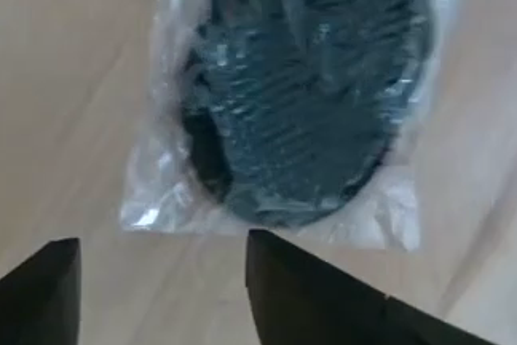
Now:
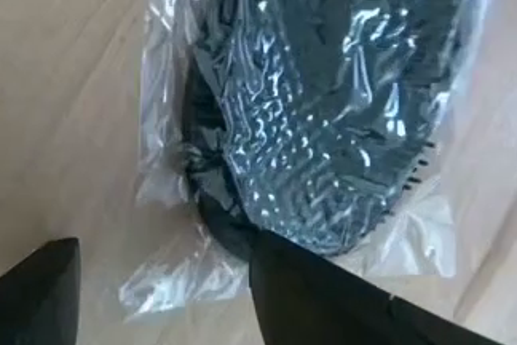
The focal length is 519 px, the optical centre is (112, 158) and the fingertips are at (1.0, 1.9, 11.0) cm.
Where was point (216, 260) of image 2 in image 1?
[214, 208]
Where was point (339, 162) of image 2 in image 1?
[310, 134]
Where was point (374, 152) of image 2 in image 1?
[341, 132]
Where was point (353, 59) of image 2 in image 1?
[322, 56]
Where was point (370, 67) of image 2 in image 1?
[336, 64]
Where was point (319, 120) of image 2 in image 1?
[293, 99]
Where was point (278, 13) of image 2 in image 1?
[261, 18]
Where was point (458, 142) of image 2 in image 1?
[426, 140]
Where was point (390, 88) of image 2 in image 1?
[354, 82]
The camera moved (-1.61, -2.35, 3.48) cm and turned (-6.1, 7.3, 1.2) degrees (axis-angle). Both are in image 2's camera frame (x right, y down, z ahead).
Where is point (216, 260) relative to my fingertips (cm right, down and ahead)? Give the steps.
In image 1: (214, 208)
Lens distortion: small
Without the rotation = (214, 208) rotated by (6.1, -7.3, -1.2) degrees = (147, 151)
Disparity in y = 151 - 260 = -109 px
Pixels from centre = 151 - 158 = -7 px
Depth = (focal length × move down - pixels from centre × move ahead) / disparity = (519 × (-2.35) - (-7) × 3.48) / (-109) = (-1219.65 - (-24.36)) / (-109) = -1195.29 / (-109) = 11.0 cm
Right of the camera = (x - centre x) × depth / focal length = (216 - 112) × 11.0 / 519 = 2.2 cm
Down from the camera = (y - centre y) × depth / focal length = (260 - 158) × 11.0 / 519 = 2.2 cm
Offset = (right, down, depth) - fingertips = (2.2, 2.2, 11.0) - (1.0, 1.9, 11.0) = (1.2, 0.3, 0.0) cm
If I closed now, would that point be between the fingertips? yes
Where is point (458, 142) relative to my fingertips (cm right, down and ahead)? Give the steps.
In image 1: (426, 140)
Lens distortion: small
Without the rotation = (426, 140) rotated by (6.1, -7.3, -1.2) degrees = (343, 82)
Disparity in x = 343 - 458 = -115 px
Pixels from centre = 343 - 112 = 231 px
Depth = (focal length × move right - pixels from centre × move ahead) / disparity = (519 × (-1.61) - 231 × 3.48) / (-115) = (-835.59 - 803.88) / (-115) = -1639.47 / (-115) = 14.3 cm
Right of the camera ≈ 9.7 cm
Down from the camera ≈ -0.4 cm
Offset = (right, down, depth) - fingertips = (9.7, -0.4, 14.3) - (1.0, 1.9, 11.0) = (8.7, -2.3, 3.3) cm
If I closed now, would that point be between the fingertips? no
